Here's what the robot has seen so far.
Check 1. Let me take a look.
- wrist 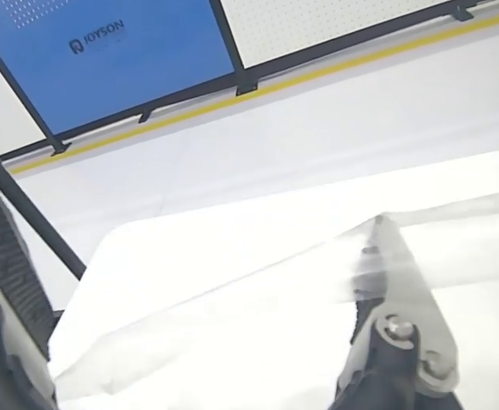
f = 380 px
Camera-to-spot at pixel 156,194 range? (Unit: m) 1.74
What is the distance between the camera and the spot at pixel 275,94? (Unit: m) 2.14
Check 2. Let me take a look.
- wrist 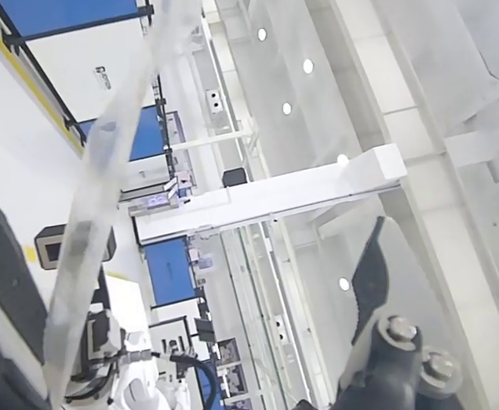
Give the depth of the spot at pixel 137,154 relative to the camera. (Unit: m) 5.22
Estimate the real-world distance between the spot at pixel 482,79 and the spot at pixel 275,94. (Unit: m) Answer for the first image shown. 0.95
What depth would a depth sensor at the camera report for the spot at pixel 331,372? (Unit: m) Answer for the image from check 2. 8.56
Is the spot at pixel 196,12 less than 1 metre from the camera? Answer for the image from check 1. No
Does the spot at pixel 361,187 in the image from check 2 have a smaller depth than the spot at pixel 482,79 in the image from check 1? No
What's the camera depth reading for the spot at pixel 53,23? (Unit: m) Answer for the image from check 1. 2.06
